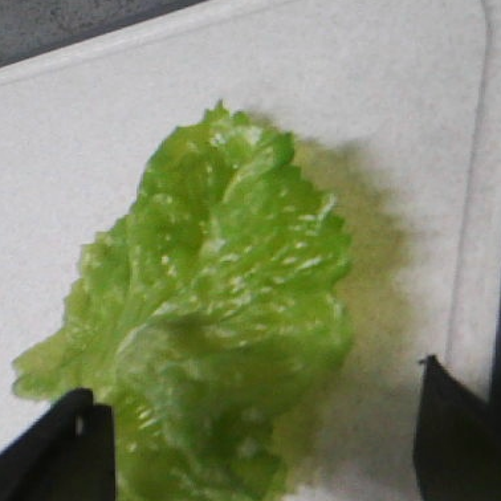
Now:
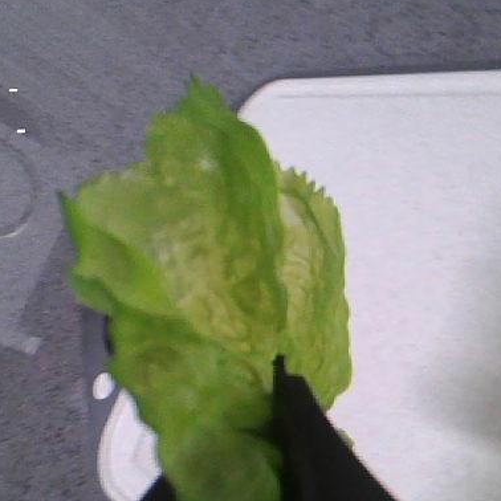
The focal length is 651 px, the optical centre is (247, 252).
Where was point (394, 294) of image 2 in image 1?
[65, 265]
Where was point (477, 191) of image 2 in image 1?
[122, 142]
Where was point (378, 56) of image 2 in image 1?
[48, 31]
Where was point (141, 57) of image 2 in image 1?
out of view
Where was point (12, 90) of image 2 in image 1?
out of view
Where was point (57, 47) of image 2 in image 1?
out of view
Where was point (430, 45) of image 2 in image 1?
[87, 11]
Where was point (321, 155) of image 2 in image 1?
[4, 142]
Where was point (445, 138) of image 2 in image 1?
[97, 97]
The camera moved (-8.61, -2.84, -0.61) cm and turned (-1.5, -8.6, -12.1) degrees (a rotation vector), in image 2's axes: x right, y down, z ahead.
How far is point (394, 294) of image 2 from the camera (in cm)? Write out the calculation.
In image 1: (65, 265)
Lens distortion: small
With the camera's turn undone = (65, 265) rotated by (1.5, 8.6, 12.1) degrees = (169, 221)
Parallax in x = 169 - 394 = -225 px
Pixels from centre = 169 - 247 = -78 px
Depth = (focal length · move right - pixels from centre · move ahead) / parallax = (651 · (-8.61) - (-78) · (-0.61)) / (-225) = (-5605.11 - 47.58) / (-225) = -5652.69 / (-225) = 25.1 cm
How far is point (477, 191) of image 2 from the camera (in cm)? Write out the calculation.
In image 1: (122, 142)
Lens distortion: small
With the camera's turn undone = (122, 142) rotated by (1.5, 8.6, 12.1) degrees = (247, 113)
Parallax in x = 247 - 477 = -230 px
Pixels from centre = 247 - 247 = 0 px
Depth = (focal length · move right - pixels from centre · move ahead) / parallax = (651 · (-8.61) - 0 · (-0.61)) / (-230) = (-5605.11 - 0) / (-230) = -5605.11 / (-230) = 24.4 cm
